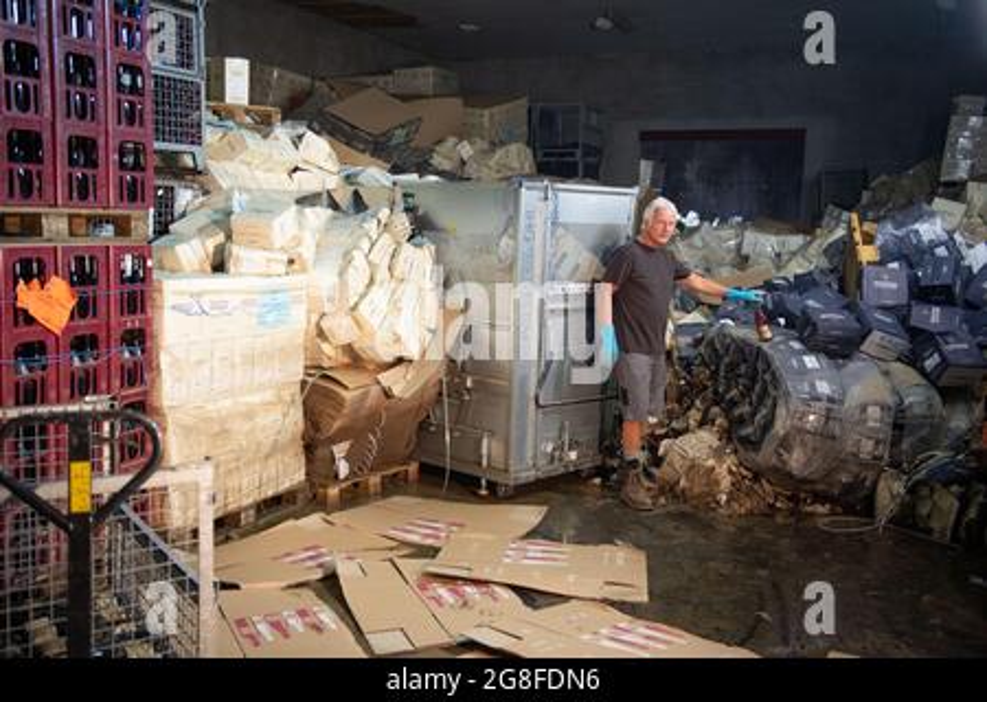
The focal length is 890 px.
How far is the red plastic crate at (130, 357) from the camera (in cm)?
341.8
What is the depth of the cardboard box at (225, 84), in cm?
571.5
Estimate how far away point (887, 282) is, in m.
5.545
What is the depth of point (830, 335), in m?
5.004
